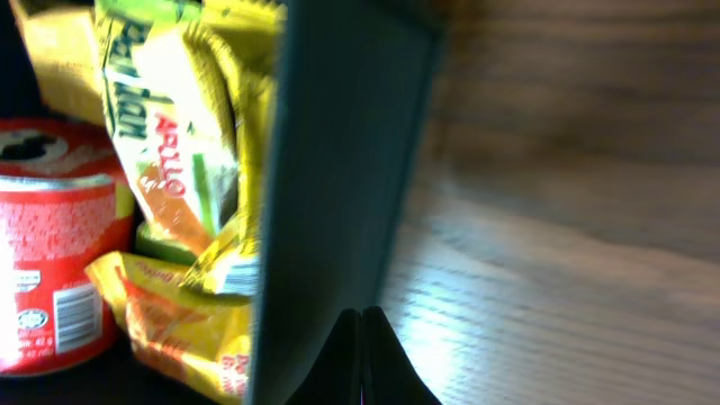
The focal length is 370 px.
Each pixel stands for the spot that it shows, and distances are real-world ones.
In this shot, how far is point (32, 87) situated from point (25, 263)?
0.08 metres

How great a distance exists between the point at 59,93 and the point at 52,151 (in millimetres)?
25

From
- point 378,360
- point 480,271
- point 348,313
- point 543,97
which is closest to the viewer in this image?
point 378,360

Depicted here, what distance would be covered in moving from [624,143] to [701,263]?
0.04 metres

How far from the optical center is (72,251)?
13.9 cm

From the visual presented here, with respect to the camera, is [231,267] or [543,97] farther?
[231,267]

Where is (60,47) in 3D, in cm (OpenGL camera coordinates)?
(-10.9, 5.6, -13.2)

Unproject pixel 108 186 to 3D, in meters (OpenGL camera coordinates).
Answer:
(-0.096, 0.006, -0.139)

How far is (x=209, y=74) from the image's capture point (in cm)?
11.4

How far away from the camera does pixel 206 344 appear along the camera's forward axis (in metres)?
0.14

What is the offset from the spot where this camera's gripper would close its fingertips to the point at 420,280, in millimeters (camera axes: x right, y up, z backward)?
(25, 4, -46)

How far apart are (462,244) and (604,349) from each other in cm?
5.7

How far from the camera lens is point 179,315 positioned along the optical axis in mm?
141

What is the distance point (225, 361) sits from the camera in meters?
0.13

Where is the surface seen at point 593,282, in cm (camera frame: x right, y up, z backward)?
(7.6, -2.6, -11.6)

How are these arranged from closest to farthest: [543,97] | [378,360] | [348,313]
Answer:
1. [378,360]
2. [348,313]
3. [543,97]

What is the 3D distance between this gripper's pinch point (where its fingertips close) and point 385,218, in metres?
0.05

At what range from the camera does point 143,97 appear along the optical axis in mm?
122

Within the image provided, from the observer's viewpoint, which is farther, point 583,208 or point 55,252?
point 55,252

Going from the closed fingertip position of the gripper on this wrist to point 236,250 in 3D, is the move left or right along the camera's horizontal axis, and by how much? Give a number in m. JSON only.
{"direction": "left", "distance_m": 0.043}

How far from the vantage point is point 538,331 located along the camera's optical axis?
127mm

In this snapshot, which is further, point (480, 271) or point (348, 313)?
point (480, 271)

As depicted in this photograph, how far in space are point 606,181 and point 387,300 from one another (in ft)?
0.29

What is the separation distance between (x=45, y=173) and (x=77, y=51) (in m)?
0.05

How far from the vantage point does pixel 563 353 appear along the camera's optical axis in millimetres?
126

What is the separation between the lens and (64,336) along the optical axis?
0.482ft

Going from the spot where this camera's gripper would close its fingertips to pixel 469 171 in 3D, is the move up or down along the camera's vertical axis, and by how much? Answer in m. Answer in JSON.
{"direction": "up", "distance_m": 0.045}
